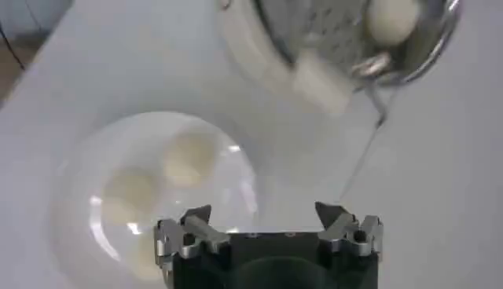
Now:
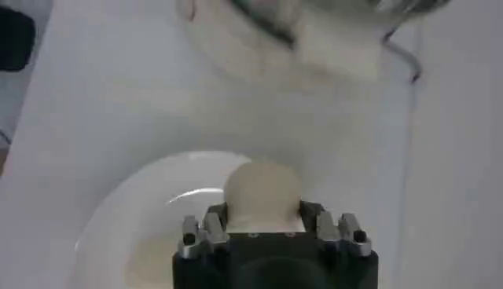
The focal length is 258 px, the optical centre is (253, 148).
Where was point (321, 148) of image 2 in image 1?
[288, 149]
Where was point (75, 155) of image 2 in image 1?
[91, 82]
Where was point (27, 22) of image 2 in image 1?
out of view
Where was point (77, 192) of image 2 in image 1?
[83, 113]
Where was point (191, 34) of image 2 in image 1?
[219, 17]
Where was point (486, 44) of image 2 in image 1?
[442, 115]
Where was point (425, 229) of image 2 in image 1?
hidden
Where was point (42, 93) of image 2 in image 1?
[80, 20]
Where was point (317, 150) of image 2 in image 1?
[284, 149]
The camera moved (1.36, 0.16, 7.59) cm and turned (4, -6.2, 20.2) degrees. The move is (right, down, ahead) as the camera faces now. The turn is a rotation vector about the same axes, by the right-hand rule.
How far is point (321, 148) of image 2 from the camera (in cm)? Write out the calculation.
Same point in image 1: (288, 149)
Lens distortion: small
With the camera's turn undone = (288, 149) rotated by (-4, 6.2, -20.2) degrees = (318, 150)
Parallax in x = 318 − 321 = -3 px, too small to triangulate
Estimated depth ≈ 41.9 cm
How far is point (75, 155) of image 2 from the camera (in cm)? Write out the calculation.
Same point in image 1: (91, 82)
Lens distortion: small
With the camera's turn undone = (91, 82) rotated by (-4, 6.2, -20.2) degrees = (120, 155)
Parallax in x = 120 − 75 = 45 px
Pixels from centre = 120 − 253 = -133 px
Depth = (focal length × move right − pixels from centre × move ahead) / parallax = (258 × 1.36 − (-133) × 7.59) / 45 = (350.88 − (-1009.47)) / 45 = 1360.35 / 45 = 30.2 cm
